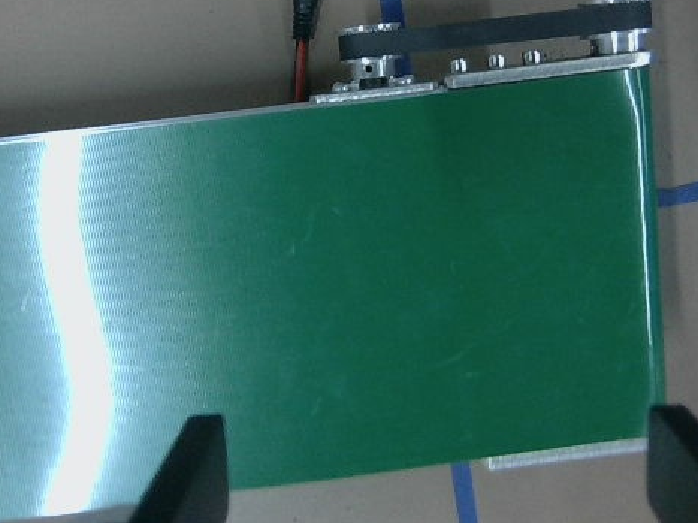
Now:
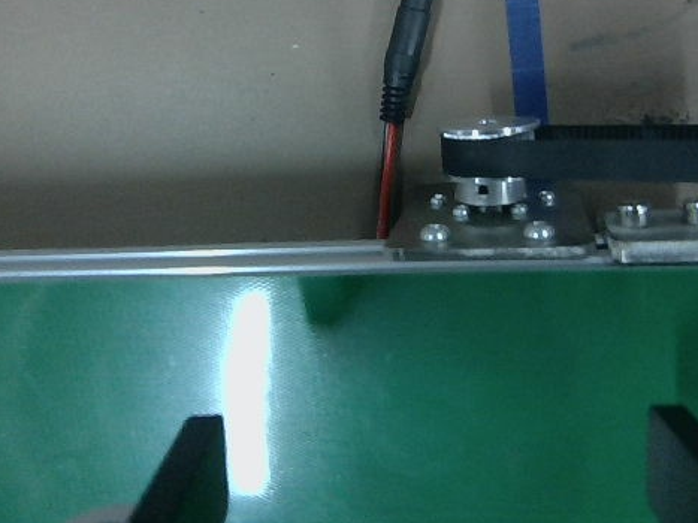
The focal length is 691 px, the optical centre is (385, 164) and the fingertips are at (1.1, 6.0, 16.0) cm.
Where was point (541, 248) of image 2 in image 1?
[407, 86]
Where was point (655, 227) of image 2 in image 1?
[471, 71]
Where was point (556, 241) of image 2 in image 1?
[415, 82]
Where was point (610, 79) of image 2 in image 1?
[443, 4]
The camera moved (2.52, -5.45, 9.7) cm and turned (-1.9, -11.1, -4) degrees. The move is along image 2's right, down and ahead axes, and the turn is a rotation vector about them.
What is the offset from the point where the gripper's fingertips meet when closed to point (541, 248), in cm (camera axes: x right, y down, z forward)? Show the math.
Match in image 1: (407, 86)
Lens distortion: small
Corrected for the turn = (407, 86) rotated by (1.9, 11.1, 4) degrees = (550, 67)
Shift in y = 67 − 248 = -181 px
Pixels from centre = 67 − 164 = -97 px
Depth = (focal length × move down − pixels from centre × move ahead) ÷ shift = (691 × (-5.45) − (-97) × 9.7) ÷ (-181) = (-3765.95 − (-940.9)) ÷ (-181) = -2825.05 ÷ (-181) = 15.6 cm
Right of the camera = (x − centre x) × depth ÷ focal length = (541 − 385) × 15.6 ÷ 691 = 3.5 cm
Down from the camera = (y − centre y) × depth ÷ focal length = (248 − 164) × 15.6 ÷ 691 = 1.9 cm
From the fingertips = (right, down, depth) − fingertips = (3.5, 1.9, 15.6) − (1.1, 6.0, 16.0) = (2.4, -4.1, -0.4) cm
If I closed now, would that point be between the fingertips? no
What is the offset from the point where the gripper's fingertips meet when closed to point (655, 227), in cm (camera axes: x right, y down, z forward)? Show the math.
Match in image 1: (471, 71)
Lens distortion: small
Corrected for the turn = (471, 71) rotated by (1.9, 11.1, 4) degrees = (620, 54)
Shift in y = 54 − 227 = -173 px
Pixels from centre = 54 − 164 = -110 px
Depth = (focal length × move down − pixels from centre × move ahead) ÷ shift = (691 × (-5.45) − (-110) × 9.7) ÷ (-173) = (-3765.95 − (-1067)) ÷ (-173) = -2698.95 ÷ (-173) = 15.6 cm
Right of the camera = (x − centre x) × depth ÷ focal length = (655 − 385) × 15.6 ÷ 691 = 6.1 cm
Down from the camera = (y − centre y) × depth ÷ focal length = (227 − 164) × 15.6 ÷ 691 = 1.4 cm
From the fingertips = (right, down, depth) − fingertips = (6.1, 1.4, 15.6) − (1.1, 6.0, 16.0) = (5.0, -4.6, -0.4) cm
If I closed now, would that point be between the fingertips? no
